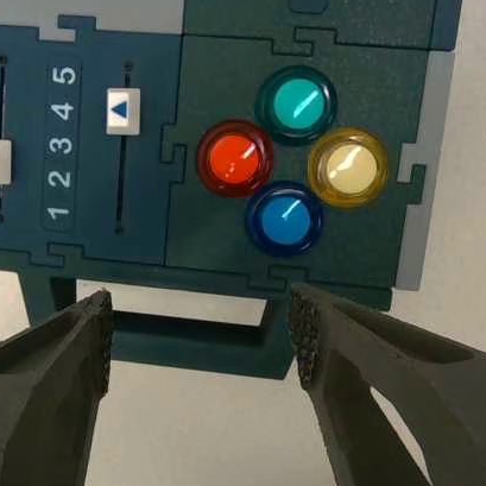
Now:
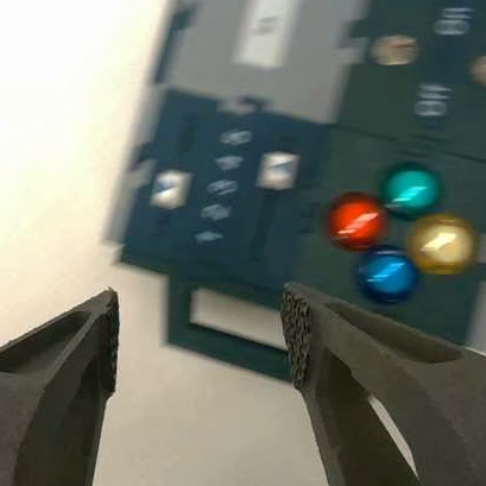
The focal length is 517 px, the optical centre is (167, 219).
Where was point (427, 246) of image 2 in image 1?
[330, 174]
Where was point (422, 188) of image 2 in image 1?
[313, 98]
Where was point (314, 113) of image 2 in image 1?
[160, 21]
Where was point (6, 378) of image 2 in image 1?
on the gripper
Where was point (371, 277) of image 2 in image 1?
[266, 226]
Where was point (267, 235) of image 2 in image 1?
[130, 197]
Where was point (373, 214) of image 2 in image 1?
[255, 145]
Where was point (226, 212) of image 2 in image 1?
[72, 176]
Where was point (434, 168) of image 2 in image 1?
[324, 68]
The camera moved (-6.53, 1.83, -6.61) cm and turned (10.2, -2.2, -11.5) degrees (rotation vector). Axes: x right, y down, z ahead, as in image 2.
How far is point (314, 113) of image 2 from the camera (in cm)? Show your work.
Same point in image 1: (160, 21)
Lens distortion: small
Corrected for the turn = (160, 21) rotated by (-10.2, 2.2, 11.5) degrees = (208, 124)
Disparity in x = 208 - 314 = -106 px
Pixels from centre = 208 - 167 = 41 px
Depth = (focal length × move right - pixels from centre × move ahead) / disparity = (517 × (-6.53) - 41 × (-6.61)) / (-106) = (-3376.01 - (-271.01)) / (-106) = -3105 / (-106) = 29.3 cm
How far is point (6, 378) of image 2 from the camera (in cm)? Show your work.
Same point in image 1: it moves with the camera, so can't triangulate
Depth by eye ≈ 8.5 cm
